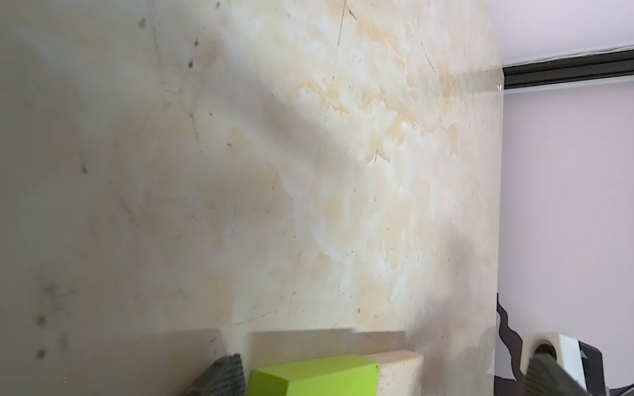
Where along the depth axis is pixel [457, 273], counting from the camera? Reply in plain English.
29.7 centimeters from the camera.

Farther one, pixel [213, 224] or pixel [560, 167]? Reply in plain English.
Pixel [560, 167] is further.

How far back is pixel [628, 52] relative to pixel [235, 359], as seen by the camera? Reply in plain English.
Roughly 40.2 centimeters.

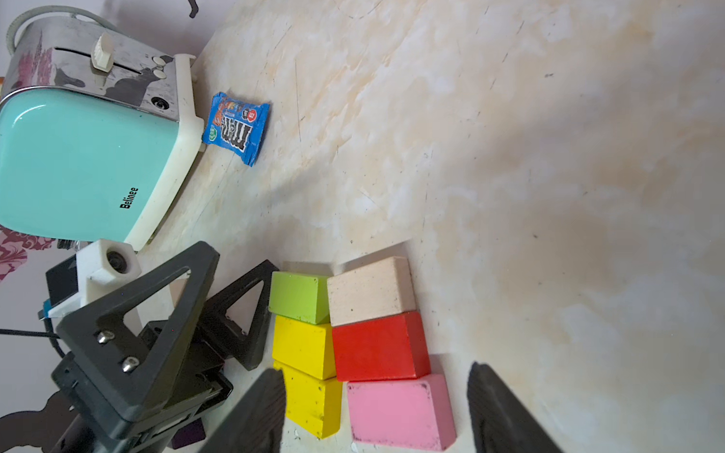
Where along the depth axis is pixel [139, 152], counting from the camera? Reply in plain English.
41.3 centimeters from the camera.

Farther one, pixel [29, 219] or pixel [306, 162]? Reply in plain English.
Pixel [29, 219] is further.

How far back is pixel [162, 204] relative to pixel [476, 193], as seen by the camera? Reply in plain English.
Roughly 31.0 centimeters.

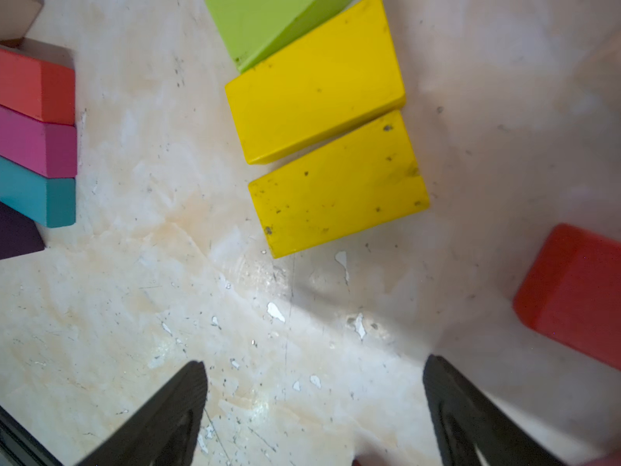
Where along the depth axis is pixel [83, 181], counting from the camera? Reply in plain English.
16.4 centimeters from the camera.

Farther one, pixel [306, 374] or pixel [18, 181]? Reply in plain English.
Pixel [18, 181] is further.

How far back is pixel [360, 345] relative to pixel [353, 139], as seen by the camera? Reply in plain English.
Roughly 2.8 centimeters.

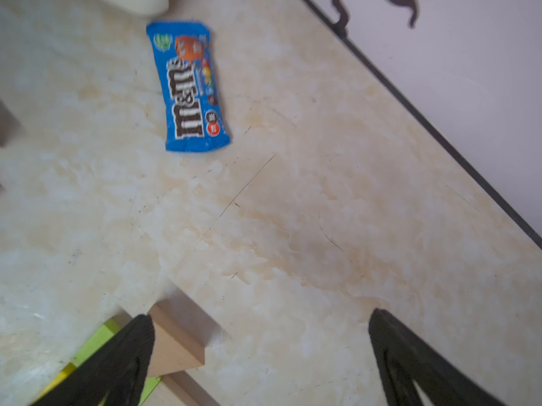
Where along the depth axis is pixel [473, 83], counting from the camera? Reply in plain English.
29.7 centimeters from the camera.

Farther one, pixel [116, 181] or pixel [133, 357]? Reply in plain English.
Pixel [116, 181] is further.

How far back is pixel [51, 380] relative to pixel [412, 381], as seen by the camera? Reply in plain English.
Roughly 8.4 centimeters.

